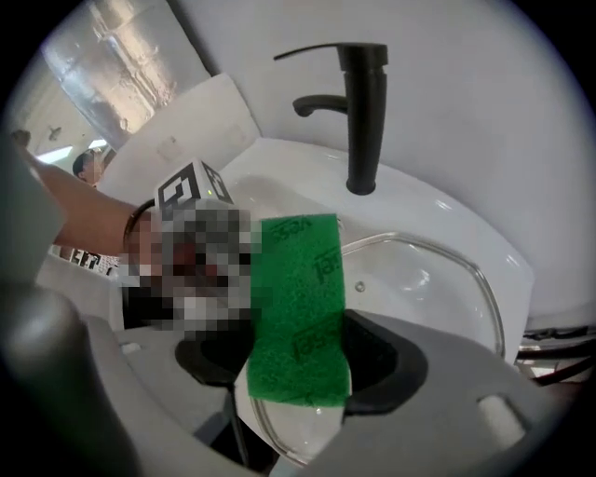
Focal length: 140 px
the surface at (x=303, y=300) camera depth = 3.4 in
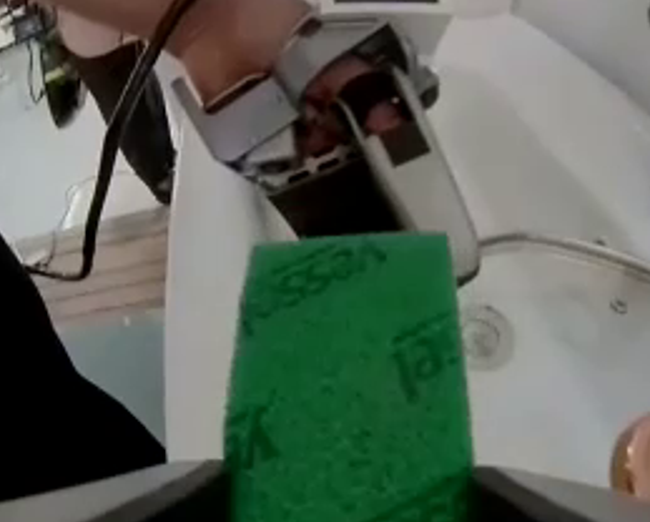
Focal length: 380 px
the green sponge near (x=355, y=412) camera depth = 4.1 in
